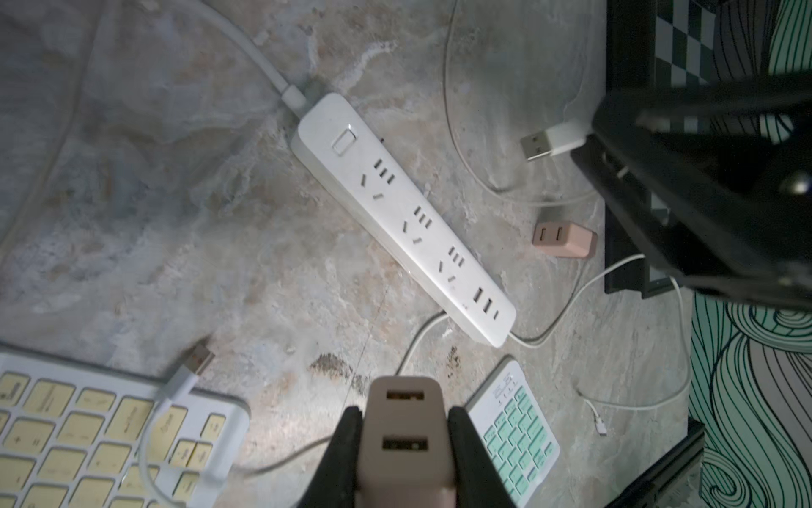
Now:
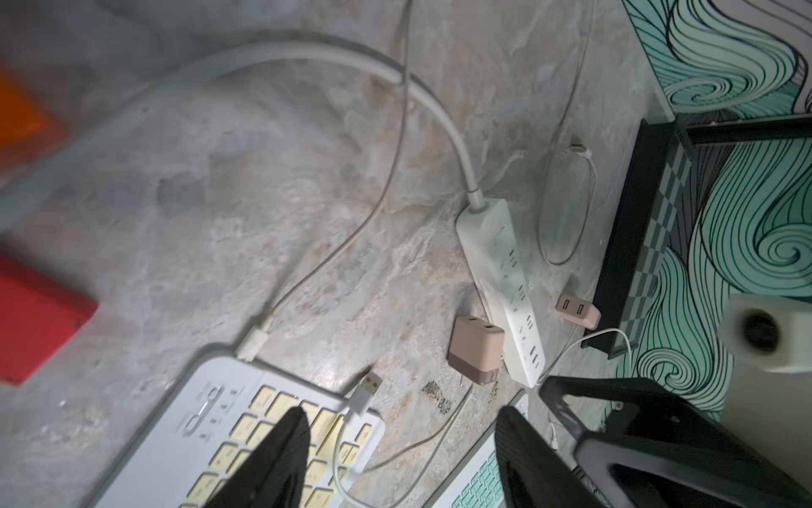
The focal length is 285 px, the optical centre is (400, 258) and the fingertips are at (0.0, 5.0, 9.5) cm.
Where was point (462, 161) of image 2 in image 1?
[253, 58]
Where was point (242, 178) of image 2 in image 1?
out of view
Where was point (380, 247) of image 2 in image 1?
[164, 187]
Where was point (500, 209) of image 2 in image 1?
[332, 105]
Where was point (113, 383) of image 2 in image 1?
out of view
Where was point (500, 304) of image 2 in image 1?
[386, 235]
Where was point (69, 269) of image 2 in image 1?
out of view
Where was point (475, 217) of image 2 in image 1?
[297, 125]
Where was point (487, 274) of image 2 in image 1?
[348, 197]
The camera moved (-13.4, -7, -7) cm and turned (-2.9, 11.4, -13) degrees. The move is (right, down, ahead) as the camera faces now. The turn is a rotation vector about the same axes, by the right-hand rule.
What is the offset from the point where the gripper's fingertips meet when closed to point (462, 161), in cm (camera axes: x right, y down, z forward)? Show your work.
In image 1: (253, 58)
Lens distortion: small
Corrected for the turn = (253, 58) rotated by (2.9, -11.4, 13) degrees = (226, -31)
Disparity in x = 226 − 462 = -236 px
Pixels from centre = 226 − 400 = -174 px
Depth = (focal length × move right − pixels from centre × move ahead) / disparity = (285 × (-13.4) − (-174) × (-7)) / (-236) = (-3819 − 1218) / (-236) = -5037 / (-236) = 21.3 cm
Right of the camera ≈ 4.6 cm
Down from the camera ≈ -6.8 cm
From the fingertips = (right, down, depth) − fingertips = (4.6, -6.8, 21.3) − (0.0, 5.0, 9.5) = (4.6, -11.8, 11.8) cm
Would the fingertips close on that exact spot? no
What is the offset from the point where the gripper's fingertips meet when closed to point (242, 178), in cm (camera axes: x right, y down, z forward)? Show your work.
In image 1: out of view, so can't triangulate
Depth by eye ≈ 14.1 cm
Right of the camera ≈ -7.9 cm
Down from the camera ≈ -3.7 cm
From the fingertips = (right, down, depth) − fingertips = (-7.9, -3.7, 14.1) − (0.0, 5.0, 9.5) = (-7.9, -8.7, 4.6) cm
Would the fingertips close on that exact spot? no
